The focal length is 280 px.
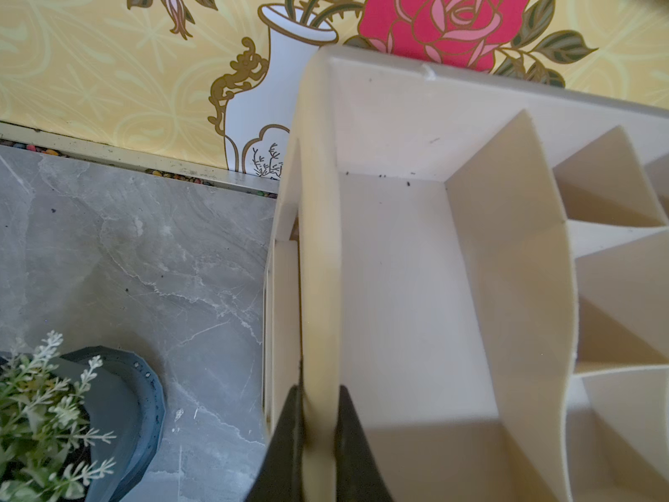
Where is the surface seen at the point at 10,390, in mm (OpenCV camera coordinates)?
(-177, 71, 141)

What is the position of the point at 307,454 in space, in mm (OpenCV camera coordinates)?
(-8, 50, 75)

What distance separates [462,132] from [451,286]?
8.8cm

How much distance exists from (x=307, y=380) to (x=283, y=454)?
17 mm

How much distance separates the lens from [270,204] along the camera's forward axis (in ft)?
1.243

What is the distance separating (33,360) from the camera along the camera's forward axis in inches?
5.67

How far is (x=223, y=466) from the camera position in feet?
0.910

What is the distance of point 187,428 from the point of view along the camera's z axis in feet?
0.909

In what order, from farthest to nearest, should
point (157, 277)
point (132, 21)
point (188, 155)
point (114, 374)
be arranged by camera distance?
point (188, 155), point (157, 277), point (114, 374), point (132, 21)

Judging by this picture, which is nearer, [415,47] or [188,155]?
[415,47]

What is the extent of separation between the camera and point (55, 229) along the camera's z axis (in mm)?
291

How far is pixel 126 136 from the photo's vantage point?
1.111ft

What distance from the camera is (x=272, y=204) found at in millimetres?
380

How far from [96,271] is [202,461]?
0.220 metres

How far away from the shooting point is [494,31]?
0.228 metres

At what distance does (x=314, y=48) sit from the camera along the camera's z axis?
238 millimetres

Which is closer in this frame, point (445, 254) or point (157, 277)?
point (445, 254)

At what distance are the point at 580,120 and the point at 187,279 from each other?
356 millimetres

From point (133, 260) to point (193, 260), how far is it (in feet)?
0.214

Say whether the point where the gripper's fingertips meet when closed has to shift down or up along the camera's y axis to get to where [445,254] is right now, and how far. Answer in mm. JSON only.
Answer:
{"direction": "up", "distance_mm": 46}

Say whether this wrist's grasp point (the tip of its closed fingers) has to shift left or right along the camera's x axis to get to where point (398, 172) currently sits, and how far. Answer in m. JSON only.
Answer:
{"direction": "right", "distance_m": 0.050}

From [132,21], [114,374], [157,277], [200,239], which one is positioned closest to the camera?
[132,21]

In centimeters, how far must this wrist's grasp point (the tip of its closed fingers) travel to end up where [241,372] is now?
24.4

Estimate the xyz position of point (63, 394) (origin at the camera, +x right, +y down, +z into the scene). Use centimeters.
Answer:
(-16.3, 8.1, 15.8)

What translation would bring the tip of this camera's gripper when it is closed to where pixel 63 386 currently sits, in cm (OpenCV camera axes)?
(-14.7, 2.5, 5.3)

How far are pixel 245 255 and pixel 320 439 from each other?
29.5cm

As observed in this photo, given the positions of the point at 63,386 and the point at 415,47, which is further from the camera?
the point at 415,47
